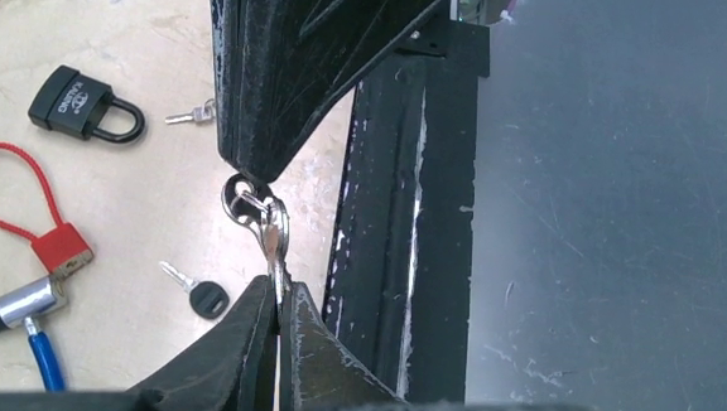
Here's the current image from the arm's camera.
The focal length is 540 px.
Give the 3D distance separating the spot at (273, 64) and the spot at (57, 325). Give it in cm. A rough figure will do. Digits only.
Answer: 35
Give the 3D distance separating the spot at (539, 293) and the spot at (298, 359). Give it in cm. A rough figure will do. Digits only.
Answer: 40
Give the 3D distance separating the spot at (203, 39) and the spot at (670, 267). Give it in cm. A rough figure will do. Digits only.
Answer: 46
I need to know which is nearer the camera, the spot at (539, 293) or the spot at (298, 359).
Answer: spot at (298, 359)
